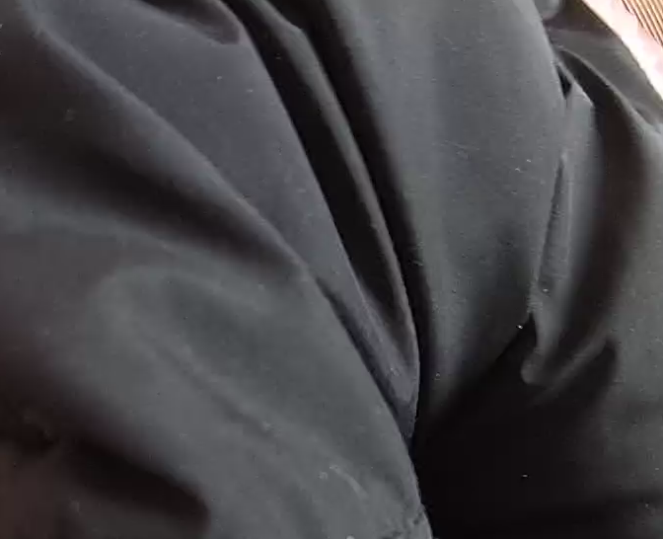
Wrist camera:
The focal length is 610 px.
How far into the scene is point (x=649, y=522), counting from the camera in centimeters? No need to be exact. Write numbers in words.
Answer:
nine centimetres
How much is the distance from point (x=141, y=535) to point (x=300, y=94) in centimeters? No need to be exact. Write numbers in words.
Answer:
five centimetres
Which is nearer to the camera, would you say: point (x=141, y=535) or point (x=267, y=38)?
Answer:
point (x=141, y=535)
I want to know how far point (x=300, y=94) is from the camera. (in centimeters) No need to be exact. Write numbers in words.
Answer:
seven centimetres
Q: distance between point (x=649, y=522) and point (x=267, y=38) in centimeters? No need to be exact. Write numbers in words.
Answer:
nine centimetres
